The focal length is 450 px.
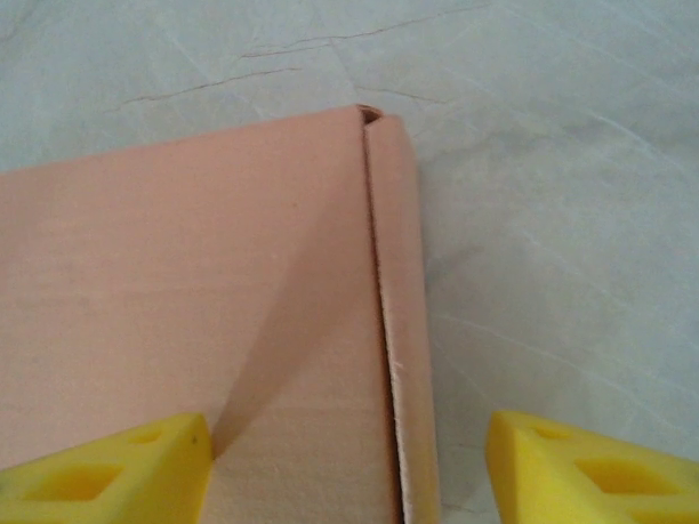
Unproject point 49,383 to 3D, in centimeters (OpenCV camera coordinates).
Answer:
(-7.3, 3.0, 10.6)

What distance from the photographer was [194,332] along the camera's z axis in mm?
98

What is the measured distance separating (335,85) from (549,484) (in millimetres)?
114

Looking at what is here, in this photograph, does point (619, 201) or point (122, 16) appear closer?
point (619, 201)

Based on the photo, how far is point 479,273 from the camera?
0.120 metres

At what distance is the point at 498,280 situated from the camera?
11.9 cm

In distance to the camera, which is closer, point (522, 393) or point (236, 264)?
point (236, 264)

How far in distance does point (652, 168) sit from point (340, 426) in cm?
9.7

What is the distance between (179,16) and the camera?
0.149 m

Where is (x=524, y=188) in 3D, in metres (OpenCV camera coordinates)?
(0.046, -0.019, 0.118)

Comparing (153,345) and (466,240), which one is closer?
(153,345)

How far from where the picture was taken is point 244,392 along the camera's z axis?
0.093 meters

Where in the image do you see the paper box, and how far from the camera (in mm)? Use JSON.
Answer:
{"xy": [185, 311], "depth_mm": 99}

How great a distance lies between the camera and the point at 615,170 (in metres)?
0.113

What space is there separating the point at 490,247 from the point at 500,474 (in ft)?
0.185

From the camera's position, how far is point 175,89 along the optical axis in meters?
0.148

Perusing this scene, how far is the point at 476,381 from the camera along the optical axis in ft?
0.390

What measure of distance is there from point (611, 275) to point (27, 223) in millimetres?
147
